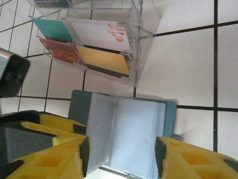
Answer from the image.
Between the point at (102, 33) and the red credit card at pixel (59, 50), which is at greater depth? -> The red credit card at pixel (59, 50)
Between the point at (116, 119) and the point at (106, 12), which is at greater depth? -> The point at (106, 12)
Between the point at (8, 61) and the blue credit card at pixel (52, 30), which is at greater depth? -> The blue credit card at pixel (52, 30)
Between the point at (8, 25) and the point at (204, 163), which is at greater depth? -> The point at (8, 25)
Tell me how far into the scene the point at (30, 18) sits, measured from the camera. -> 15.2 inches
